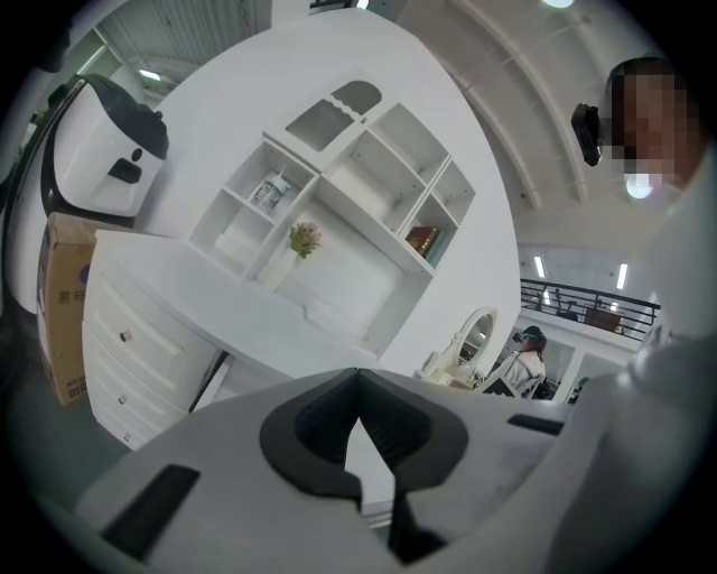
**Is the spot at pixel [424, 234] or is the spot at pixel [292, 315] the farther one from the camera?**
spot at pixel [424, 234]

**Estimate the depth separation of the spot at pixel [497, 342] relative to the spot at pixel [475, 240]. In cm, please.**
41.7

**How much further from the camera does the spot at pixel [368, 229] appear to be than the spot at pixel [259, 264]? In cm, please.**
16.9

**Compute the norm of the vector from the spot at pixel [259, 264] to the spot at pixel [424, 234]. In cm, please.**
83.6

